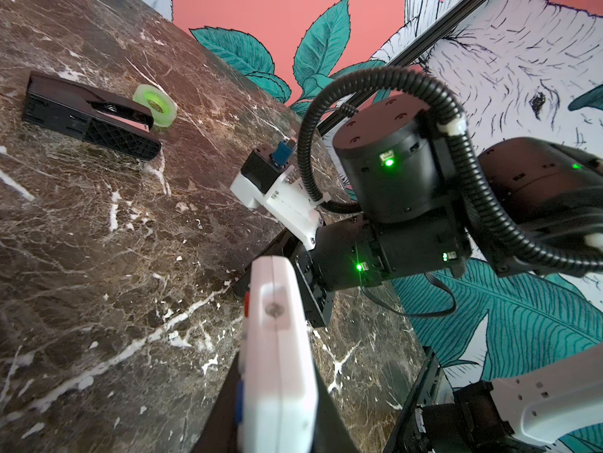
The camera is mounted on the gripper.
Depth reading at the spot at (508,387)?
=> 392 millimeters
Check whether the distance from the camera to the spot at (433,415) is below 200 millimeters. Write 1 for yes and 0 for no.
=> 0
Calculate the distance from the spot at (100,194) to the spot at (512,308).
=> 847 millimeters
The spot at (100,194) is how far from the camera?
=> 202 millimeters
Not the pixel distance, the real one: how far is the spot at (44,47) from the spot at (508,387)?
=> 671 millimeters
Tell me the distance from the viewpoint to the spot at (119,287).
=> 186 millimeters
Is the spot at (122,416) in excess of 400 millimeters from the lens? Write 1 for yes and 0 for no.
=> 0
Next, the distance between the spot at (119,287) and the spot at (433,415).
=> 508 millimeters
